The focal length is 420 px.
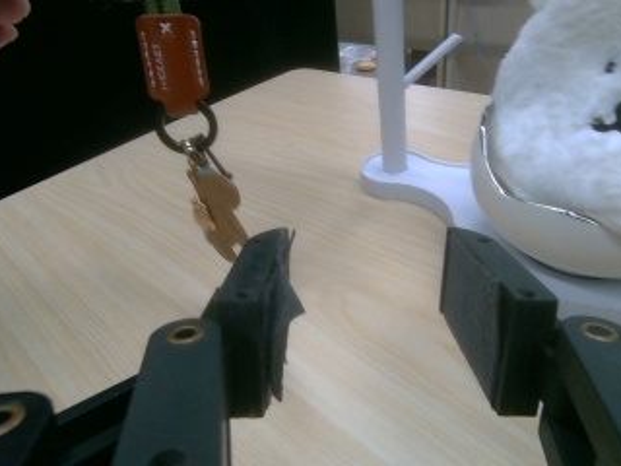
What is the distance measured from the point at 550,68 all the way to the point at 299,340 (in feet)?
0.64

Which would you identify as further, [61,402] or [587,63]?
[61,402]

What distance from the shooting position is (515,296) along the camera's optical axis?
0.229 feet

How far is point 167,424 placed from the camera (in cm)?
5.1

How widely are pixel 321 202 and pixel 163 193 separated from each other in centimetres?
15.2

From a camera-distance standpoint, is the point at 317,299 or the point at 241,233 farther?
the point at 317,299

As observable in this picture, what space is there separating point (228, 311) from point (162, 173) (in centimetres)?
39.0

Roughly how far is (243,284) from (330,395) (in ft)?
0.50

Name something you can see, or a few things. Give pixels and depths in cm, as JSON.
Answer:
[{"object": "small tan figure charm", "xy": [216, 208], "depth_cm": 19.9}]

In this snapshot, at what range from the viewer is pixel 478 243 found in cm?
9.0

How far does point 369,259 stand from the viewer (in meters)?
0.29

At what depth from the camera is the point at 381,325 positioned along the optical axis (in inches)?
9.46

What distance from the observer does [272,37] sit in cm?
99.4

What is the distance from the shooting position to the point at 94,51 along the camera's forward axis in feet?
2.22

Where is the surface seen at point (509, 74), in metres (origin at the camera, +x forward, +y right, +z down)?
(0.226, 0.109, -0.087)

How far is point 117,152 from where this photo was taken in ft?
1.59

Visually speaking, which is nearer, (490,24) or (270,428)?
(270,428)

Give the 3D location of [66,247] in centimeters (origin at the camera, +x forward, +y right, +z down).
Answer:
(34.8, -19.6, 1.2)
